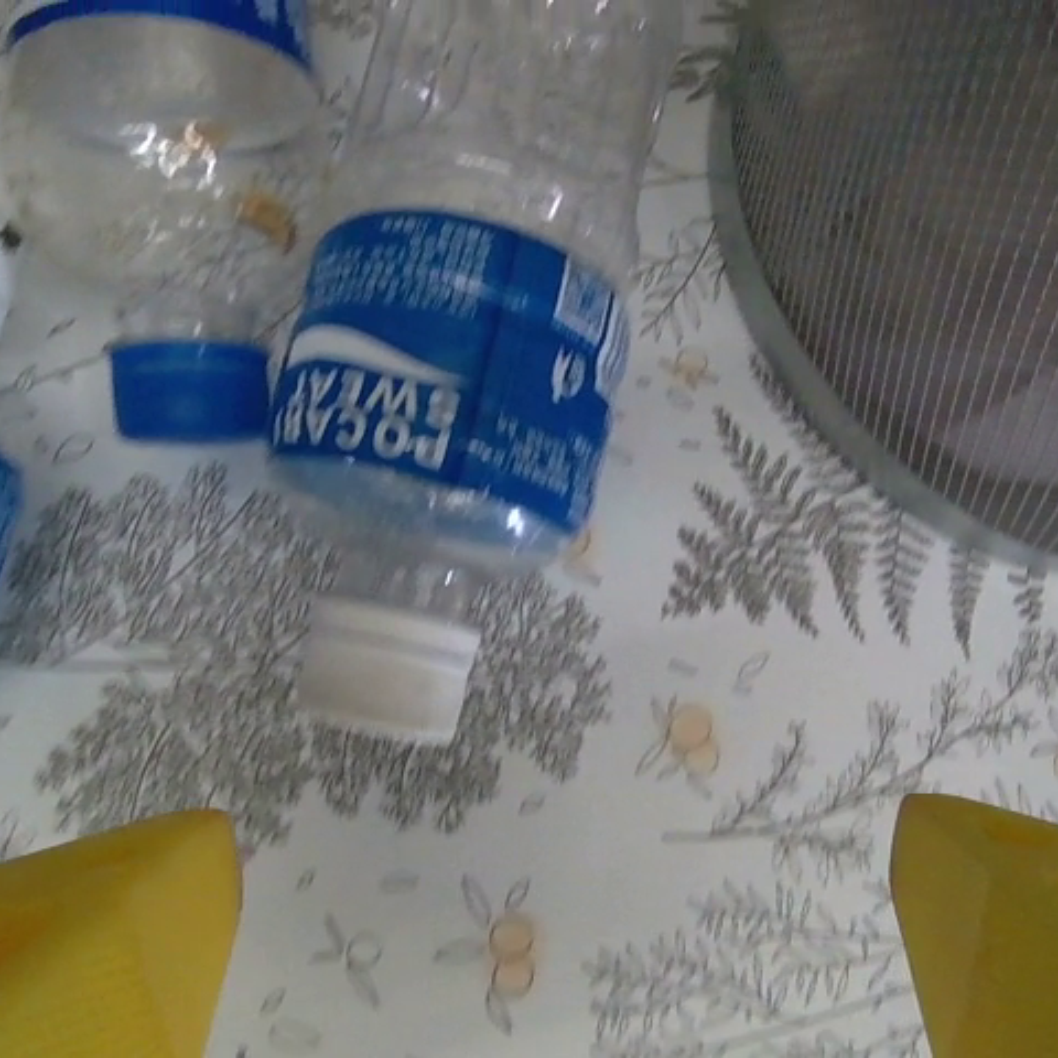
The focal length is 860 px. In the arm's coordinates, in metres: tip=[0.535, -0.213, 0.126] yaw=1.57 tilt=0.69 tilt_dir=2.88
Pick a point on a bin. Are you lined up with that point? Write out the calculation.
Bin: at (975, 287)
Where the gripper would land, going straight down: (461, 779)
Offset right in the image ≈ 0.083 m
Offset up in the image ≈ 0.087 m
Image right, in the arm's axes = (cos(yaw), sin(yaw)) = (cos(1.57), sin(1.57)) = (0.001, 1.000)
Image up, in the arm's axes = (-sin(yaw), cos(yaw)) = (-1.000, 0.001)
Move = offset right × image right + offset up × image up = 0.083 × (0.001, 1.000) + 0.087 × (-1.000, 0.001) = (-0.087, 0.083) m
Target = tip + move = (0.535, -0.213) + (-0.087, 0.083) = (0.448, -0.130) m
Length of the move = √((-0.087)² + 0.083²) = 0.120 m
Lined up (within 0.02 m)? 0.120 ≥ 0.02, so no
